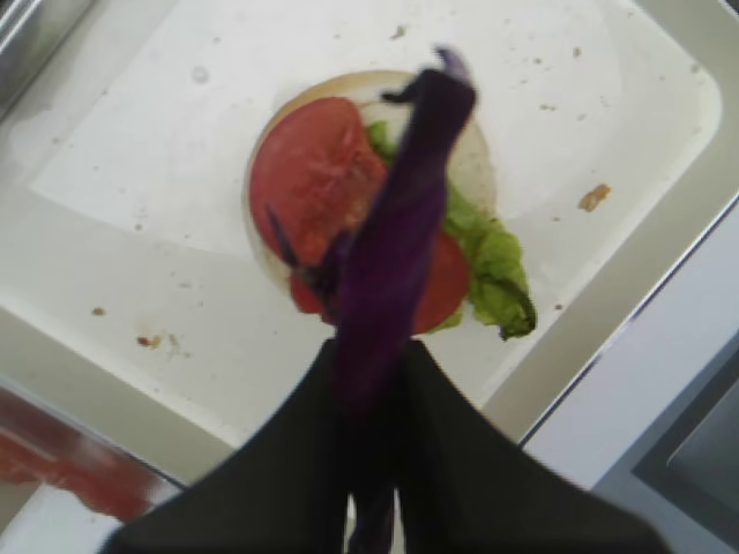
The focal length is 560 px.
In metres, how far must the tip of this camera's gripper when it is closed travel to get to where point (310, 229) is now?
0.085

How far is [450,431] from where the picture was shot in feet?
0.264

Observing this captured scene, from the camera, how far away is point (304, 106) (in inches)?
7.41

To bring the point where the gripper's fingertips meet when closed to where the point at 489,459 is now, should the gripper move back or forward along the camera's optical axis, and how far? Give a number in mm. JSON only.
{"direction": "back", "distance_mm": 48}

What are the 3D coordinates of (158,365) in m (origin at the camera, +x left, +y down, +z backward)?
(0.087, 0.047, -0.234)

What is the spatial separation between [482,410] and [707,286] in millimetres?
108

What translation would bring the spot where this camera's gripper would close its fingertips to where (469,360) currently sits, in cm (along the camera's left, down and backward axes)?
(-4.1, 1.9, -12.1)

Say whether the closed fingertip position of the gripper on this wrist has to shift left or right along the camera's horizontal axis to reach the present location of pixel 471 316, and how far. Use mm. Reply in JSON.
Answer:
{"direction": "right", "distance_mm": 41}

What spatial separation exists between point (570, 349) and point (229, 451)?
14.9 cm

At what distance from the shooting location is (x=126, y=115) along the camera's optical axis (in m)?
0.209

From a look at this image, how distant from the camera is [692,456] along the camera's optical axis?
41.2 centimetres

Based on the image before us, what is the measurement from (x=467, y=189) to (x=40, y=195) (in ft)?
0.522

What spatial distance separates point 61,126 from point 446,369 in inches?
7.00

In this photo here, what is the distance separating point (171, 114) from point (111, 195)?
0.127ft

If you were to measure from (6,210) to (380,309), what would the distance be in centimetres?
18.5

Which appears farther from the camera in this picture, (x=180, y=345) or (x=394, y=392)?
(x=180, y=345)

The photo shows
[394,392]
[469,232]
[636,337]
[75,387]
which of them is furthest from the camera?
[636,337]

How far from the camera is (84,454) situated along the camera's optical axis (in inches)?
8.35

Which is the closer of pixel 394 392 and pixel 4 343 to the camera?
pixel 394 392

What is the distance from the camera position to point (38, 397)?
0.210 meters

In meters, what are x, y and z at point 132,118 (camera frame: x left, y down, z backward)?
(0.088, -0.049, -0.209)

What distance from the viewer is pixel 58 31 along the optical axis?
0.639 feet

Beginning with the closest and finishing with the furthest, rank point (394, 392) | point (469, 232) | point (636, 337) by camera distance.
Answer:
point (394, 392)
point (469, 232)
point (636, 337)

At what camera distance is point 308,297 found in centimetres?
20.4

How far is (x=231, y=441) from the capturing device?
9.63 inches

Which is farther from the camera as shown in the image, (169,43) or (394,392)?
(169,43)

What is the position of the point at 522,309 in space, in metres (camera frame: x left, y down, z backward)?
(-0.052, 0.020, -0.193)
